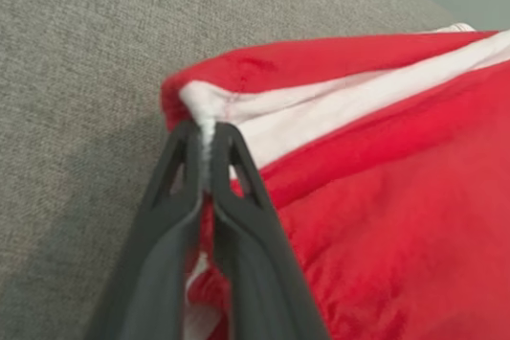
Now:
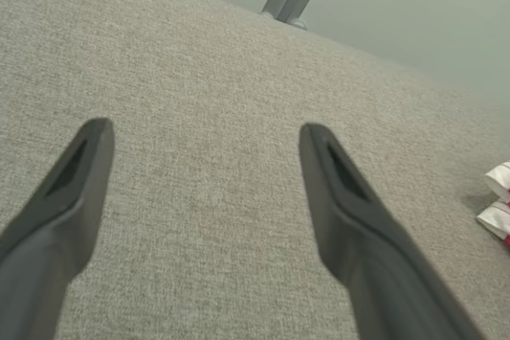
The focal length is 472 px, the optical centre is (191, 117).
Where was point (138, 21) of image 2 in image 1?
out of view
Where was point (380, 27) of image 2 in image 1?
out of view
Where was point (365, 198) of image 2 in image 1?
on the gripper
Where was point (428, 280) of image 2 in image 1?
on the gripper
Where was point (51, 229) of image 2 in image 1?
on the gripper
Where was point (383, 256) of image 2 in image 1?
on the gripper
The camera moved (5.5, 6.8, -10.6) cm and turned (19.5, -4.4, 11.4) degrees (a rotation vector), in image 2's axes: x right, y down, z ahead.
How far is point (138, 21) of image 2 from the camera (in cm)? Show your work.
Same point in image 1: out of view, so can't triangulate
Depth: about 31.2 cm
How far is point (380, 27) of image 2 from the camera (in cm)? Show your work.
Same point in image 1: out of view, so can't triangulate
Depth: about 75.5 cm
